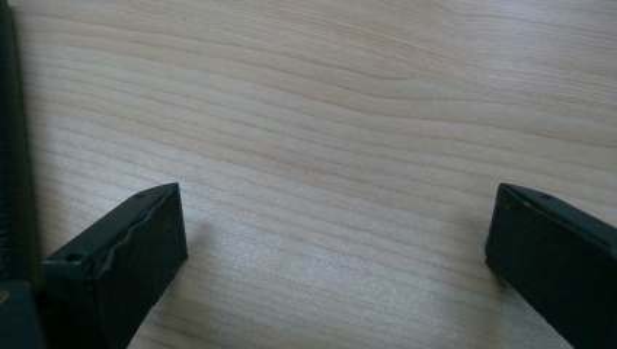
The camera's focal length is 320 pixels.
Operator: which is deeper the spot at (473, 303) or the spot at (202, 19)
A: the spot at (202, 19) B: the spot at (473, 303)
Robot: A
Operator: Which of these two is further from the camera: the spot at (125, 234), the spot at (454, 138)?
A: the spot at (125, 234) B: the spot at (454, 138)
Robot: B
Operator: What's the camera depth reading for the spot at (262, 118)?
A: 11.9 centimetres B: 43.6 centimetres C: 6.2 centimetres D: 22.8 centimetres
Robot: A
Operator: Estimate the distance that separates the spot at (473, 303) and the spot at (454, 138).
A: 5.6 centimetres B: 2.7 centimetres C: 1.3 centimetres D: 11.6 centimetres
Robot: A
